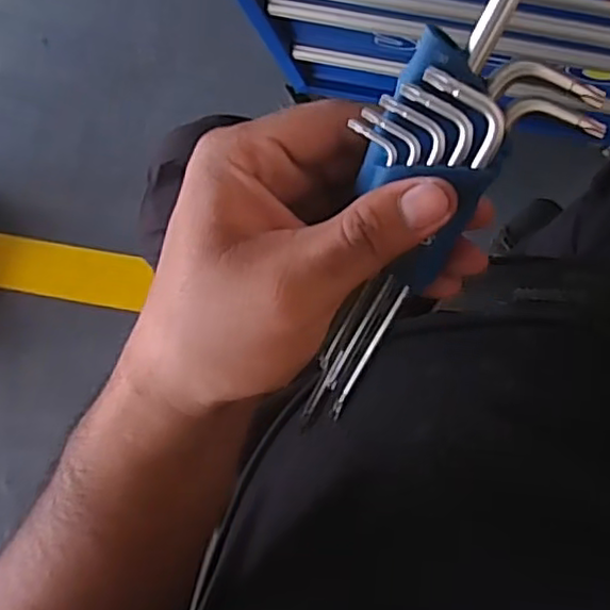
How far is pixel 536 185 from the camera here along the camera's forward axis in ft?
3.811

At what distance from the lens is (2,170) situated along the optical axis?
1588 mm

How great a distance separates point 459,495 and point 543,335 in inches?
4.98

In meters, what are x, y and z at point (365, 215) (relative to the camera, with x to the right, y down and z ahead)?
(0.021, -0.029, 0.213)

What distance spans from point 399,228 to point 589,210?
554 mm

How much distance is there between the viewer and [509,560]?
0.269 m

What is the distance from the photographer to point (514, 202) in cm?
117.9

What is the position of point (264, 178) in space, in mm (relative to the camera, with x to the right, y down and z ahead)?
(-12, -44, 233)

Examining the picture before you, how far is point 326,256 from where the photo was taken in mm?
213

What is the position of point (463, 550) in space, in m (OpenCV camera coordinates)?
(0.066, 0.095, 0.277)

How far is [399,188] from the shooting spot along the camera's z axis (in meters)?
0.213

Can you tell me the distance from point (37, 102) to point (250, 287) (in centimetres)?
151.4

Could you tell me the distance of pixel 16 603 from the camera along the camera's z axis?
30.9cm

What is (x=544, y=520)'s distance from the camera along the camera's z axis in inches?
11.02

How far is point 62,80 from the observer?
155.4 cm

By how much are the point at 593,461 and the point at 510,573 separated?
68 mm
